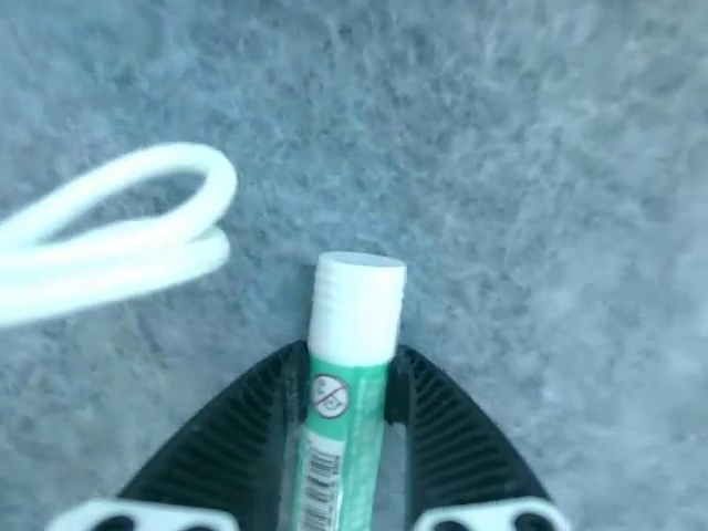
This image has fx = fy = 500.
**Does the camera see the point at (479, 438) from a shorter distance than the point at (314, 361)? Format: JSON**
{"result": true}

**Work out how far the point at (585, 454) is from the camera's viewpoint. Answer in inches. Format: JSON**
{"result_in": 4.8}

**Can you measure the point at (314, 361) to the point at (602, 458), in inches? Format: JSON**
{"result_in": 2.9}

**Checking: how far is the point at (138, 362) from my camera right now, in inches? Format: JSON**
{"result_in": 5.1}

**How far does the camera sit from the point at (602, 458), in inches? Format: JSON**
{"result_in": 4.8}

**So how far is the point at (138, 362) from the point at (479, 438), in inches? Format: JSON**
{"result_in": 3.4}

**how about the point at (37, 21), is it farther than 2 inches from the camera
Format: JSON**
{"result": true}

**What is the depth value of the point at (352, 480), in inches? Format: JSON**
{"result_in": 4.6}

